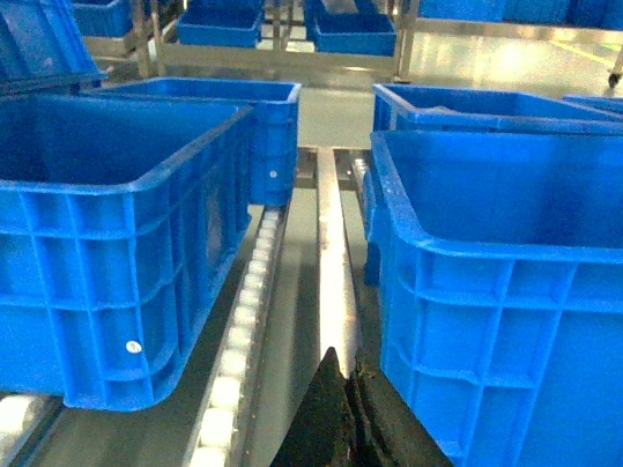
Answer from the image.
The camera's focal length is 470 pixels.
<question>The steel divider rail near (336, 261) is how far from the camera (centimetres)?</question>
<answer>58.3 cm</answer>
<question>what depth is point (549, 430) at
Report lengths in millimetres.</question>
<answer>258 mm</answer>
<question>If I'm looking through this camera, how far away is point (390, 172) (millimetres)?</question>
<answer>353 mm</answer>
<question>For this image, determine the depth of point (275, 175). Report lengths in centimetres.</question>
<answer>73.8 cm</answer>
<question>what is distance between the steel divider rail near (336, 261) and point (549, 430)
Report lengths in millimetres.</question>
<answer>350 mm</answer>
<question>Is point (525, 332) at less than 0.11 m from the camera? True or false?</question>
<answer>False</answer>
